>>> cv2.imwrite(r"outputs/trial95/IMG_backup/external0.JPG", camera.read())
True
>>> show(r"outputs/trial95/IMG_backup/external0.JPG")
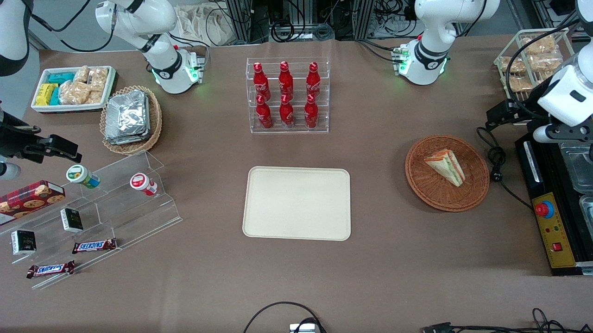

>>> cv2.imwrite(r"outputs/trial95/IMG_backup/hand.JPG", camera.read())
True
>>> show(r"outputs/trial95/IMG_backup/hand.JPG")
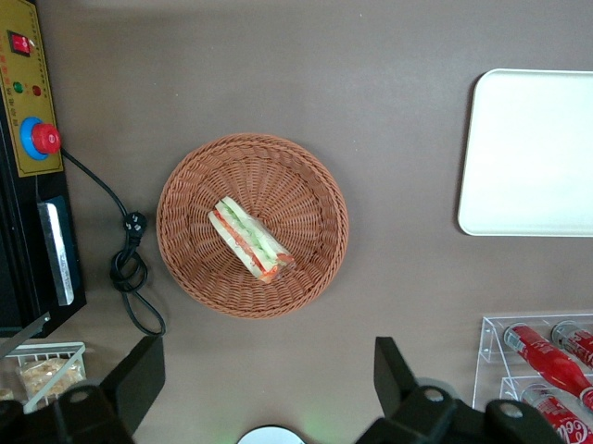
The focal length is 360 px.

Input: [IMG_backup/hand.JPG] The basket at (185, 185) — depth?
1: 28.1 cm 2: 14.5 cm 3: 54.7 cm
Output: 3: 54.7 cm
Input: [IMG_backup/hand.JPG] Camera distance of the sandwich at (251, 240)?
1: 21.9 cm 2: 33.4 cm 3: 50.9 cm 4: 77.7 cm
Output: 3: 50.9 cm
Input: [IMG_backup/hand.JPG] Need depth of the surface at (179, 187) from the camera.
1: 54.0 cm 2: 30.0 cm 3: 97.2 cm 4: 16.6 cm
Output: 1: 54.0 cm
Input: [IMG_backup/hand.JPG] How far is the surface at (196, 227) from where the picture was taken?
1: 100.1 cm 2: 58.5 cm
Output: 2: 58.5 cm
